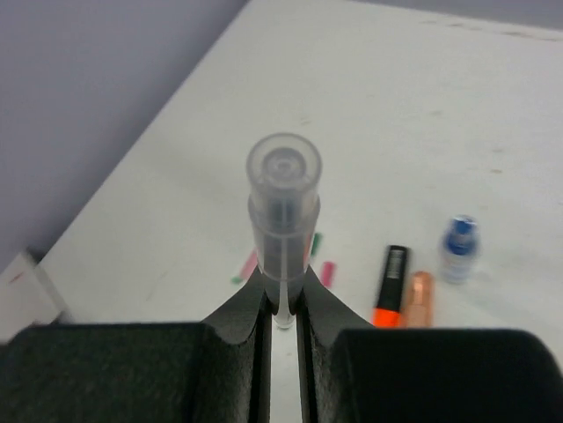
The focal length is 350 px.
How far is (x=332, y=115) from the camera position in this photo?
507mm

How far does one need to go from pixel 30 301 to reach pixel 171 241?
11.16 inches

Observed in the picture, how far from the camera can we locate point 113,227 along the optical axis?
1.931 ft

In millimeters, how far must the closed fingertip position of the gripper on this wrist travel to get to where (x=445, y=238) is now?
191

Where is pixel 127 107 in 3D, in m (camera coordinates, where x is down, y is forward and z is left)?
(-0.210, 0.657, 0.309)

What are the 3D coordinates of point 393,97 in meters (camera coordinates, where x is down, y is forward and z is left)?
(-0.166, 0.480, -0.147)

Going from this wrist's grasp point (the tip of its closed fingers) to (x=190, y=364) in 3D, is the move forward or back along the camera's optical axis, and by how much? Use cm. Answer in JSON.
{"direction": "back", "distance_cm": 11.0}

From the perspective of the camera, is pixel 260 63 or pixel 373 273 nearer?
pixel 373 273

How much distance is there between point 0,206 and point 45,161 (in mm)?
103

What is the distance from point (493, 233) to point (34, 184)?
2.330 feet

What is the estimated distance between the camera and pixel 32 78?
533mm

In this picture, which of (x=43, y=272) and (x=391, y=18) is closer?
(x=391, y=18)

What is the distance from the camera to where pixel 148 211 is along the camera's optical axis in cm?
57.1

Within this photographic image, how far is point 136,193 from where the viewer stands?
60.1 cm

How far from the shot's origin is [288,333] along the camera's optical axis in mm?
403

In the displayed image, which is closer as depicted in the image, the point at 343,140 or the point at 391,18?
the point at 343,140

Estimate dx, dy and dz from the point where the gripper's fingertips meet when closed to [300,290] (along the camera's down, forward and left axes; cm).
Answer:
(0.6, -3.4, -0.5)

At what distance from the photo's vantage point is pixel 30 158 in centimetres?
57.9

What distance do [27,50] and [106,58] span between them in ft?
0.369

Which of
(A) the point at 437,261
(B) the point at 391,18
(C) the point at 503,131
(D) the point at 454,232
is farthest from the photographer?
(B) the point at 391,18

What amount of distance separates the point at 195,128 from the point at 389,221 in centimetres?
38.3

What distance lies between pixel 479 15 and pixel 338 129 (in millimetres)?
256

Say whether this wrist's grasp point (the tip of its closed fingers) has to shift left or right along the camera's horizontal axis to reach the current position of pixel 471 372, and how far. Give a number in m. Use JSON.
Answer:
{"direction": "right", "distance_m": 0.018}

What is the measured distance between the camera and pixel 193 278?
48.3 centimetres

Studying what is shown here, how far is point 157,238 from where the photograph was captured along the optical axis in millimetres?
540

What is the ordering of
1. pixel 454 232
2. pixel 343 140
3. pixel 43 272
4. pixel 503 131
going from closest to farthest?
1. pixel 454 232
2. pixel 503 131
3. pixel 343 140
4. pixel 43 272

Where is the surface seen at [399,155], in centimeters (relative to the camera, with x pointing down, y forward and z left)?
(-7.8, 44.1, -14.2)
